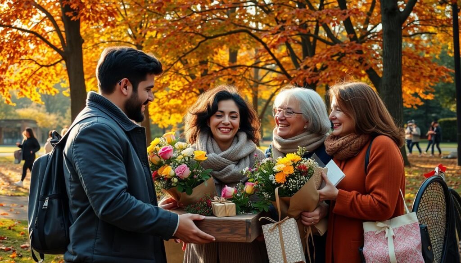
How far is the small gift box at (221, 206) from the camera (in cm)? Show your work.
Edges: (211, 206), (235, 206)
Real size ~ 14.5 cm
Apparent size = 235 - 211 = 24 px
Focal length ~ 460 px
Distance = focal length * real size / apparent size = 460 * 14.5 / 24 = 277.9 cm
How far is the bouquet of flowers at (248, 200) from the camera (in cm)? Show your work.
Edges: (220, 195), (271, 205)
Real size ~ 33.4 cm
Apparent size = sqrt((271 - 220)**2 + (205 - 195)**2) = 52 px
Distance = focal length * real size / apparent size = 460 * 33.4 / 52 = 295.5 cm
